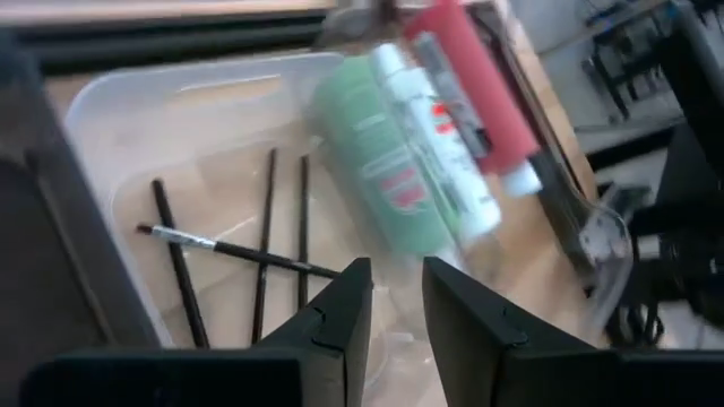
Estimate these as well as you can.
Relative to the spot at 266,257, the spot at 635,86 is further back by 2697 mm.
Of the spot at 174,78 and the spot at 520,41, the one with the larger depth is the spot at 520,41.
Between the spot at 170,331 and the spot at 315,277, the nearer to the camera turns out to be the spot at 170,331.
